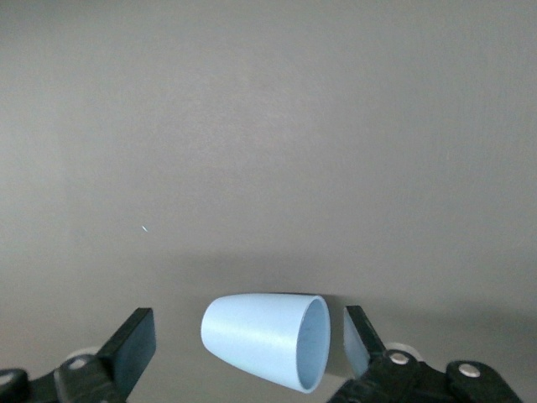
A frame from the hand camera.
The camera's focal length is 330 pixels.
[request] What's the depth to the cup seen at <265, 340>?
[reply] 26.0 centimetres from the camera.
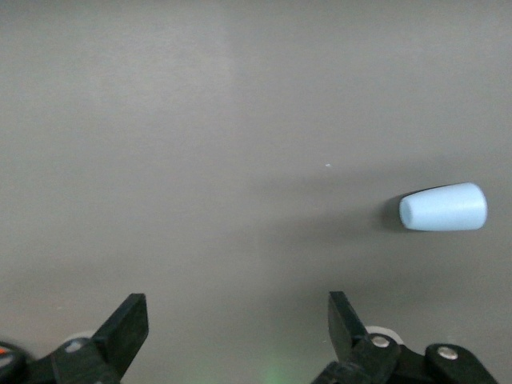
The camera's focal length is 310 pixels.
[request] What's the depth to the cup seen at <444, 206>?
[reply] 48.2 centimetres from the camera.
